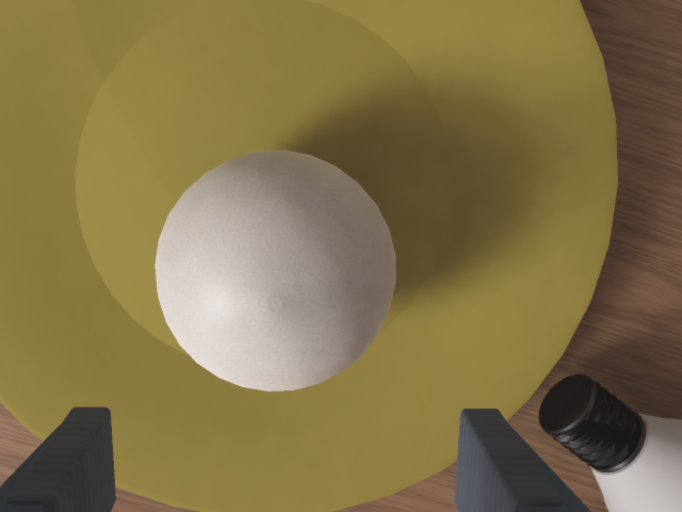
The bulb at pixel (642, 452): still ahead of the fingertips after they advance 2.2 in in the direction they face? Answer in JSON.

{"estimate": true}

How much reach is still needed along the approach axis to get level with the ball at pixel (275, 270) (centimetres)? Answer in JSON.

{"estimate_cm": 4.5}

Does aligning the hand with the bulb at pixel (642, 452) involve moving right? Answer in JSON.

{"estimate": true}

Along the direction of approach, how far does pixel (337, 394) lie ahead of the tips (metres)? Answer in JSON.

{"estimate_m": 0.114}

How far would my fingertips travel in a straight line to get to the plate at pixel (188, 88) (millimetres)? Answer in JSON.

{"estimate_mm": 144}

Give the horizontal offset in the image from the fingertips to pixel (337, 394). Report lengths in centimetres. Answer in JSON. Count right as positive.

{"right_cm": 1.9}

